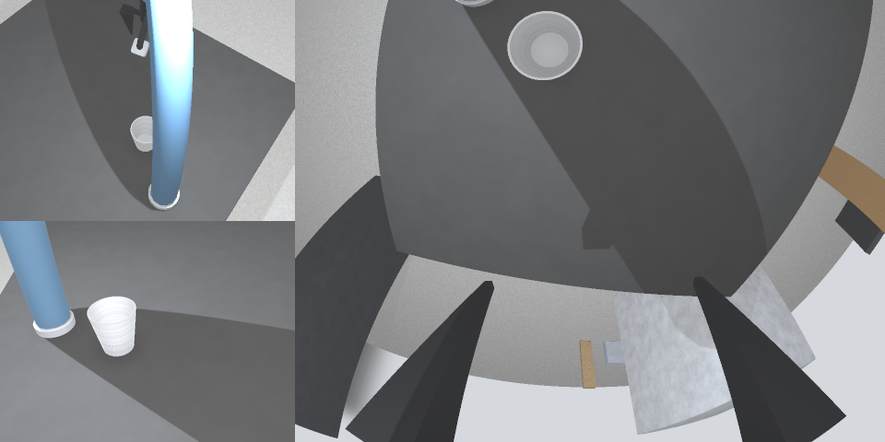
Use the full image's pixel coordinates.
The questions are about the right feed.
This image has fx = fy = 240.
What's the camera's distance to point <427, 158>? Measure in cm. Answer in JSON.
Answer: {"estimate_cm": 38}
What's the camera's distance to the cup @ <545, 45>? Measure in cm. Answer in JSON.
Answer: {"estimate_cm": 30}
What's the camera's distance to point <781, 106>? Measure in cm. Answer in JSON.
Answer: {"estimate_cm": 36}
What's the camera's distance to point <582, 344>? Measure in cm. Answer in JSON.
Answer: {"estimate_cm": 249}
What's the camera's distance to point <660, 340>? Measure in cm. Answer in JSON.
Answer: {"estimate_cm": 101}
What's the camera's distance to point <757, 88>? Measure in cm. Answer in JSON.
Answer: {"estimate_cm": 34}
I need to know which is nearer the camera, point <730, 273> or point <631, 344>. Answer in JSON.
Answer: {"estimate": "point <730, 273>"}
